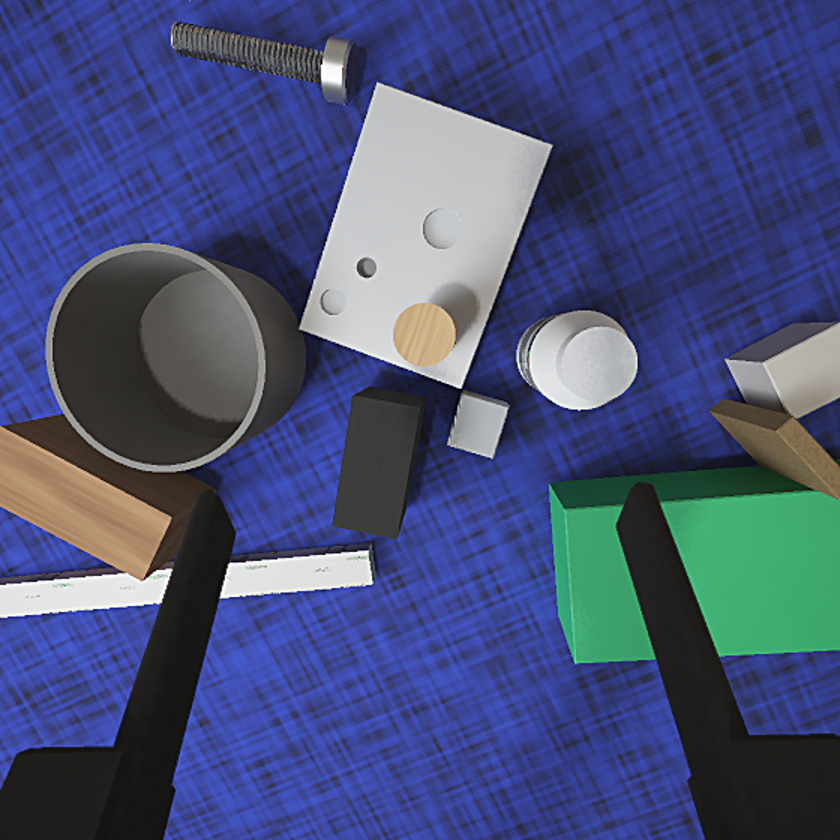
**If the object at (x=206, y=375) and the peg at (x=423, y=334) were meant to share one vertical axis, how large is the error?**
Roughly 13.4 cm.

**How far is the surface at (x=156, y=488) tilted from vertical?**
Roughly 0 degrees.

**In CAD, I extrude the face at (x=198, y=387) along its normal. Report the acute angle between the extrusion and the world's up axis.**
Roughly 0 degrees.

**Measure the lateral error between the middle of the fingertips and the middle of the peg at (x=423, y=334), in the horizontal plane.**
Roughly 3.8 cm.

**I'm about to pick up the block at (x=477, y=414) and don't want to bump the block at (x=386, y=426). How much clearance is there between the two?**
Roughly 1.7 cm.

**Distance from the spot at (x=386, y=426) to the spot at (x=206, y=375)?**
Roughly 12.6 cm.

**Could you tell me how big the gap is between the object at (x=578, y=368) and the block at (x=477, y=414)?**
Roughly 1.7 cm.

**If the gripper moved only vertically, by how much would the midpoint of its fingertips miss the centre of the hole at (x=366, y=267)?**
Roughly 8.2 cm.

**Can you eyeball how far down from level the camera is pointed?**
Roughly 80 degrees.

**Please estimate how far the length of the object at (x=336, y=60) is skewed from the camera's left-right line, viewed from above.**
Roughly 12 degrees.

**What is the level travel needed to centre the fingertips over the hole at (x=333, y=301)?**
Roughly 8.0 cm.

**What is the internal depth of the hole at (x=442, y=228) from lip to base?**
Roughly 0.4 cm.

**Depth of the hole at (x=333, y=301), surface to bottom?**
Roughly 0.4 cm.

